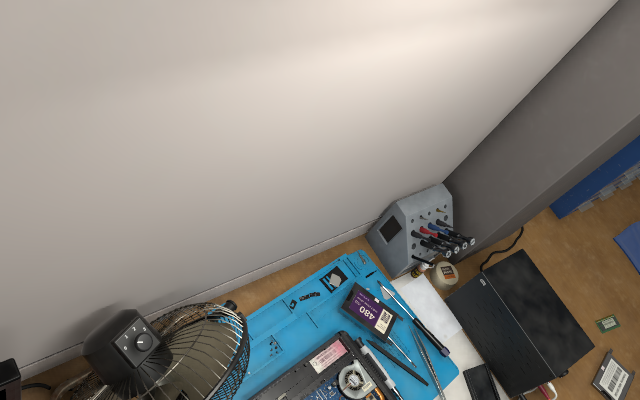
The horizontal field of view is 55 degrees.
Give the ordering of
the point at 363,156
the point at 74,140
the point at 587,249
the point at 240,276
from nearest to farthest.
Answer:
1. the point at 74,140
2. the point at 363,156
3. the point at 240,276
4. the point at 587,249

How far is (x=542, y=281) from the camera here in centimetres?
114.8

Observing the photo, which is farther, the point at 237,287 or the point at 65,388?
the point at 237,287

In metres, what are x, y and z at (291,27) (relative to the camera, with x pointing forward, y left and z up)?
(0.486, 0.023, 0.137)

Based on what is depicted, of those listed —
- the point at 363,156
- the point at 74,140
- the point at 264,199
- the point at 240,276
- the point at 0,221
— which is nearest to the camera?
the point at 74,140

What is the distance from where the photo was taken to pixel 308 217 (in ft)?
3.081

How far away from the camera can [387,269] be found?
1190 mm

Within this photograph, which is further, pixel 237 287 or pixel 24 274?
pixel 237 287

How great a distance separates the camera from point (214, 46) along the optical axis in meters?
0.453

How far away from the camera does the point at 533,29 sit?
0.778m

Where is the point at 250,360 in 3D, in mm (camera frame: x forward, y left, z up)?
(988, 112, -260)

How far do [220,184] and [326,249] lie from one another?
0.526 m

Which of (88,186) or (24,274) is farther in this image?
(24,274)

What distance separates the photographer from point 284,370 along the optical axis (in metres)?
1.001

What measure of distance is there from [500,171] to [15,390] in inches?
32.94

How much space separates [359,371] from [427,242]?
0.273 meters

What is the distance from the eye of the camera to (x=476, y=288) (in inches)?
44.25

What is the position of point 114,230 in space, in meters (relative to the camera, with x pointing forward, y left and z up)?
(0.620, 0.209, -0.031)

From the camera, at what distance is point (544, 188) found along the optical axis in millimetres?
1039

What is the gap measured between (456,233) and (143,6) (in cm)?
88.8

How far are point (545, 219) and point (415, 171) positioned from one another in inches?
22.10

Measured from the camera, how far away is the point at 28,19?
0.342 metres

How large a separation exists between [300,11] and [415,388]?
2.590 ft
